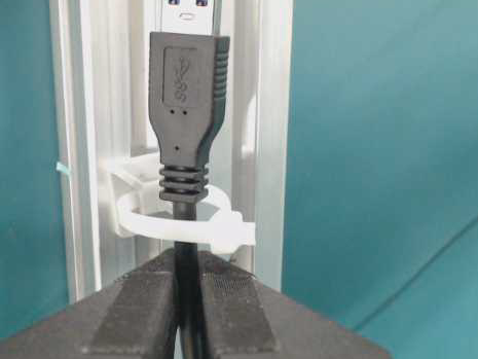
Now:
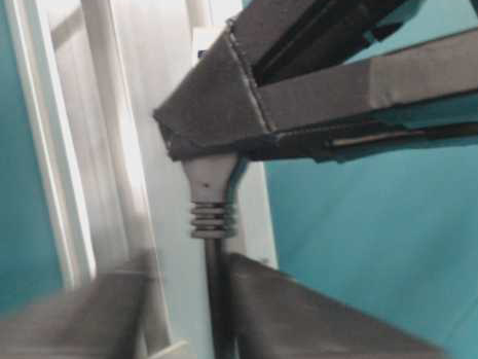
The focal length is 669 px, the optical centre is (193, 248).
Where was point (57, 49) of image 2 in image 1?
out of view
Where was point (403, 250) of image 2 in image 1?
[427, 131]
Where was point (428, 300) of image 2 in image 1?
[442, 193]
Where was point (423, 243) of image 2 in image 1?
[450, 129]
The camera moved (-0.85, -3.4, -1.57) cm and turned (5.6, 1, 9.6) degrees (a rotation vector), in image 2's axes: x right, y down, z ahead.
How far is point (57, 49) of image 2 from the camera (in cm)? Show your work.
Match in image 1: out of view, so can't triangulate
Depth by eye ≈ 16.4 cm
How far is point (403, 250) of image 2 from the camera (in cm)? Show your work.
Match in image 1: (427, 131)
Lens distortion: small
Corrected for the turn = (427, 131) rotated by (-5.6, -1, -9.6) degrees = (394, 162)
Shift in y = 162 - 250 = -88 px
Pixels from centre = 162 - 248 = -86 px
Depth = (focal length × move down - pixels from centre × move ahead) / shift = (669 × (-3.4) - (-86) × (-1.57)) / (-88) = (-2274.6 - 135.02) / (-88) = -2409.62 / (-88) = 27.4 cm
